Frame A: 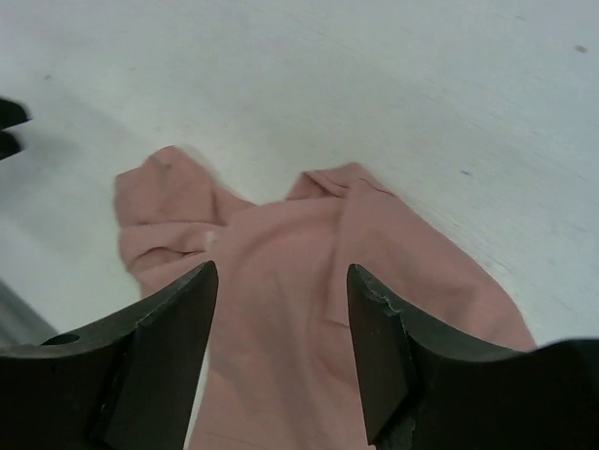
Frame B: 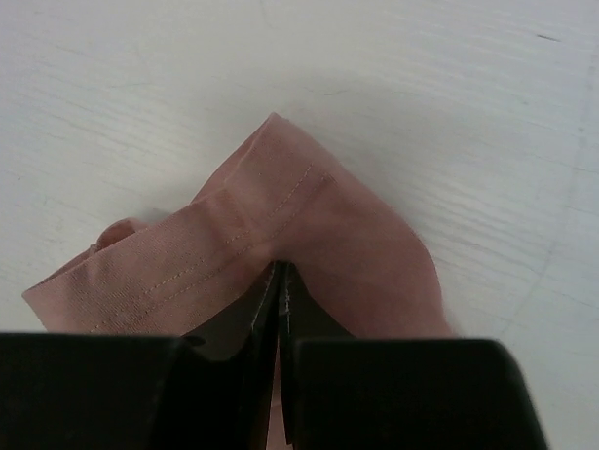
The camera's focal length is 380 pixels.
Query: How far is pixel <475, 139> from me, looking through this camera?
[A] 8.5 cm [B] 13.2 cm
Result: B
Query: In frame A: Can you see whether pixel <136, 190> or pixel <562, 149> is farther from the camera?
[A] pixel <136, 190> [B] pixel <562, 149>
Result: A
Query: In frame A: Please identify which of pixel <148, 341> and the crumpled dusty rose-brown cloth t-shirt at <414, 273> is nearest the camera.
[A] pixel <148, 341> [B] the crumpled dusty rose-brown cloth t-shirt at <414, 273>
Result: A
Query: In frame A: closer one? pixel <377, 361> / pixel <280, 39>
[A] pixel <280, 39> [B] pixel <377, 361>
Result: B
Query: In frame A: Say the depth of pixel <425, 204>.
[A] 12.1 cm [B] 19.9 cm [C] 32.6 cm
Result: C
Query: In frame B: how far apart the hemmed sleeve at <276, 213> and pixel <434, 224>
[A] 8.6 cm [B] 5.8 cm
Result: B
